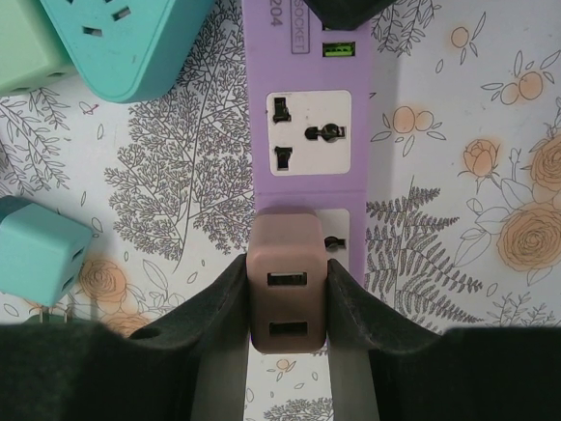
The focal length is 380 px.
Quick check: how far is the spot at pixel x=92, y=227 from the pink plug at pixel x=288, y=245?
131 mm
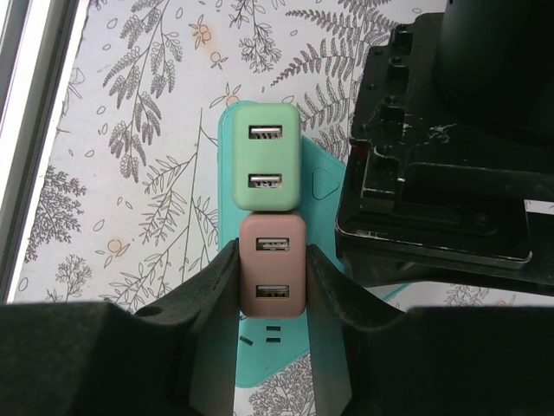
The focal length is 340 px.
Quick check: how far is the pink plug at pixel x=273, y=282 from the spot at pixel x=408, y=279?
61 mm
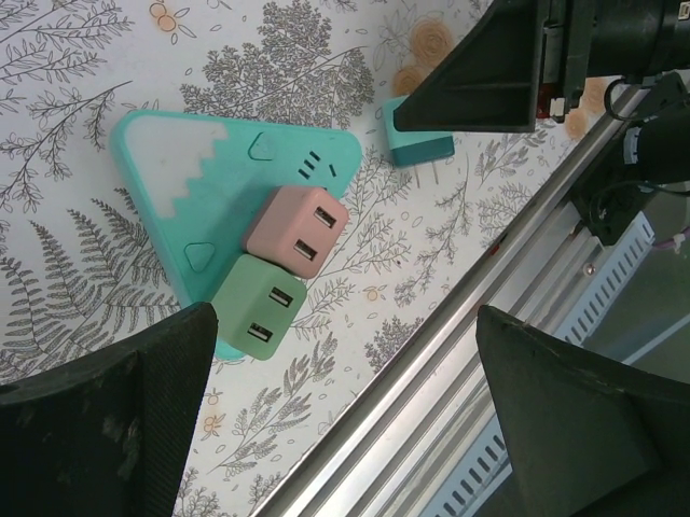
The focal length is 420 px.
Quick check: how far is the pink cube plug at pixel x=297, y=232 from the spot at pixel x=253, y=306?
39 mm
